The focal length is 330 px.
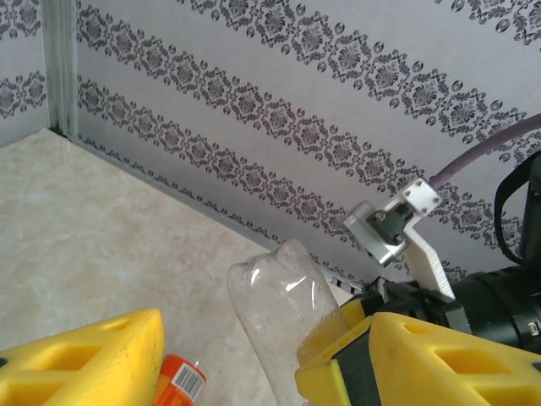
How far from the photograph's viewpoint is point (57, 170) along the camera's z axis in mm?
580

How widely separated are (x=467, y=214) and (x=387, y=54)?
29.0 cm

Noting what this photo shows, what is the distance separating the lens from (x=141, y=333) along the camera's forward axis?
7.9 cm

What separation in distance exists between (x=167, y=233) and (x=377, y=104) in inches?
15.46

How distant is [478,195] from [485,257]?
129mm

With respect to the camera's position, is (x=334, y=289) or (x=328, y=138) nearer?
(x=328, y=138)

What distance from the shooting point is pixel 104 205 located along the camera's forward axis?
0.562 m

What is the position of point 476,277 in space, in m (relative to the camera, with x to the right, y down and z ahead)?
(0.137, 0.047, 0.213)

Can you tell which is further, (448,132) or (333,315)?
(448,132)

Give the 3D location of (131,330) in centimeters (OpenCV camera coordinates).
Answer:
(-3.1, 2.9, 7.7)

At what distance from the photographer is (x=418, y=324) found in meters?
0.082

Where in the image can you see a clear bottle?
(279, 305)

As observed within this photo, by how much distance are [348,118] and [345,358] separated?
409 millimetres

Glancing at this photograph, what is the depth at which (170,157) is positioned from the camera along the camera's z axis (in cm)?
67.1

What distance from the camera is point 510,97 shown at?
17.07 inches

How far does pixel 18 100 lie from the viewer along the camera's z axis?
585mm

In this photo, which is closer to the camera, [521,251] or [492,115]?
[521,251]

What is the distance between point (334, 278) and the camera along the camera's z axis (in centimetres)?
66.1
